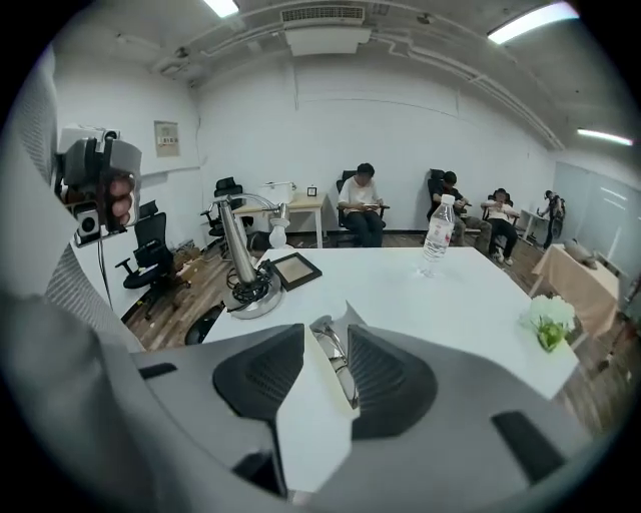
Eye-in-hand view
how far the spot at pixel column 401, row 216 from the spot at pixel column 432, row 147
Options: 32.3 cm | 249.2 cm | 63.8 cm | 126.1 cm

126.1 cm

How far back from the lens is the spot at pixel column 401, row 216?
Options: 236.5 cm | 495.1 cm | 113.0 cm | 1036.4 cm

236.5 cm

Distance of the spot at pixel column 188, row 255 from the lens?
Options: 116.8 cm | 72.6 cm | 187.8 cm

187.8 cm

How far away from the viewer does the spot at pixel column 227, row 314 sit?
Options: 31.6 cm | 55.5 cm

31.6 cm

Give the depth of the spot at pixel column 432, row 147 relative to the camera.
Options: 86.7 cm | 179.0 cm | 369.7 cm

179.0 cm

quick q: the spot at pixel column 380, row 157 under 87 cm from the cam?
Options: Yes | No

No

